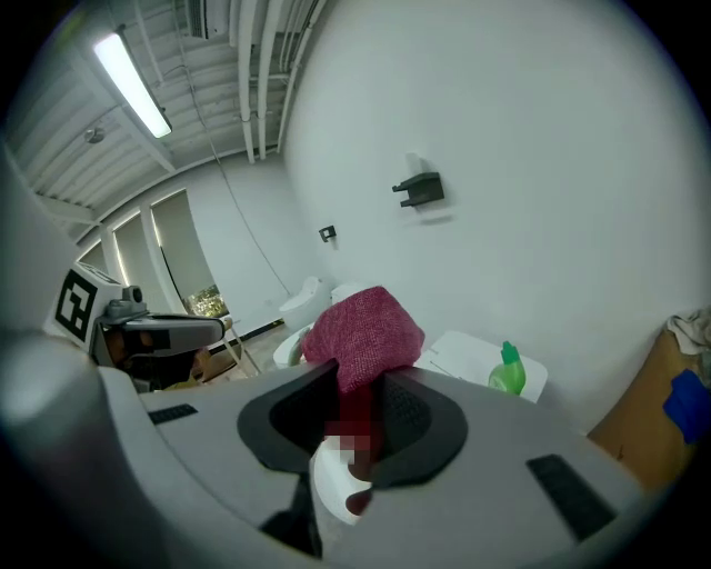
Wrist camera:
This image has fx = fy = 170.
Question: What is the Euclidean distance between the cloth @ (367, 331) and the point at (290, 213)? Answer in centimeters. Leave out the unit.
Answer: 239

Question: Looking at this photo, what's the depth of the cloth @ (367, 331)? Answer in centimeters. Leave out the unit.
Answer: 10

Question: Looking at this photo, what's the depth of the point at (260, 298)? Answer in centimeters. Leave out the unit.
Answer: 208

Question: Work out how far the point at (402, 195) is from the camera's viewpoint. Answer in centimeters. Leave out the unit.
Answer: 65

Question: What's the z-distance of the point at (220, 219) from the camera? Answer in centimeters. Leave out the unit.
Answer: 172

